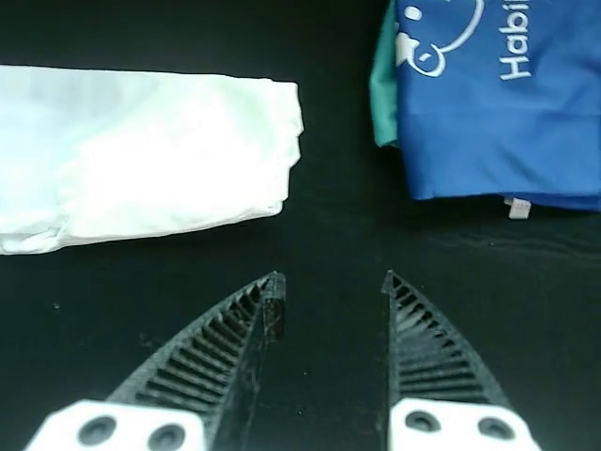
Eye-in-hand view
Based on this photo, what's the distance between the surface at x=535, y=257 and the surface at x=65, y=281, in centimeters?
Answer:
35.5 cm
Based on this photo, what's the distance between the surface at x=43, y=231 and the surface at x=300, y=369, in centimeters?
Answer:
20.7 cm
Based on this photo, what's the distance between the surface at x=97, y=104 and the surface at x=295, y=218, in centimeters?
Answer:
17.1 cm
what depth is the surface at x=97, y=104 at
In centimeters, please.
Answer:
32.0 cm
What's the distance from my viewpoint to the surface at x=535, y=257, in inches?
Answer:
13.3 in
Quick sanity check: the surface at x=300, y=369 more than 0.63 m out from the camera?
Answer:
Nope
